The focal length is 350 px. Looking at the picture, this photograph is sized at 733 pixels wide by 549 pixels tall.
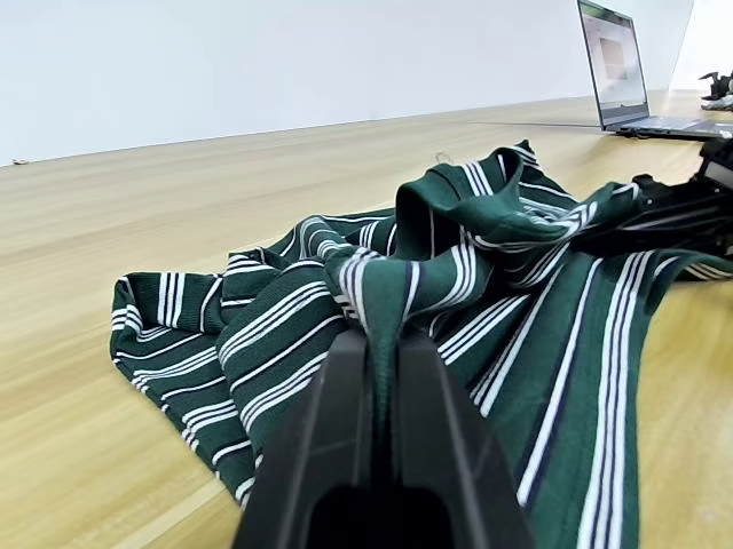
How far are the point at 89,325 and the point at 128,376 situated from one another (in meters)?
0.064

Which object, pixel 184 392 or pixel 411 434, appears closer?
pixel 411 434

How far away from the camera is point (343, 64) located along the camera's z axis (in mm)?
741

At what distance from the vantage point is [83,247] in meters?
0.269

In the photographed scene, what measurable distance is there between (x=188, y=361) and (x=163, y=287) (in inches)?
2.14

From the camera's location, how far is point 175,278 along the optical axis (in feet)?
0.579

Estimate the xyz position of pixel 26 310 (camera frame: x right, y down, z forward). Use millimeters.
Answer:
(-199, 8, 197)

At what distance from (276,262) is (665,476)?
7.31 inches

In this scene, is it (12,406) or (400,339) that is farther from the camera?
(12,406)

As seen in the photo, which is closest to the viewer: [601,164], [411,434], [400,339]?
[411,434]

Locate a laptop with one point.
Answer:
[625,69]

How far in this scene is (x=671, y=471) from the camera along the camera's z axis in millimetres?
116

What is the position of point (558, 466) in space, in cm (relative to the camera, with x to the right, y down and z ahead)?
(5.1, 4.7, 9.6)

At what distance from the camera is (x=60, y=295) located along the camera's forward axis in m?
0.212

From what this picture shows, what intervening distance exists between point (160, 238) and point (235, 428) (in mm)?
232

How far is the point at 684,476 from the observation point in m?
0.114

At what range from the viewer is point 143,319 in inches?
6.79

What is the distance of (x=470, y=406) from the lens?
0.218 ft
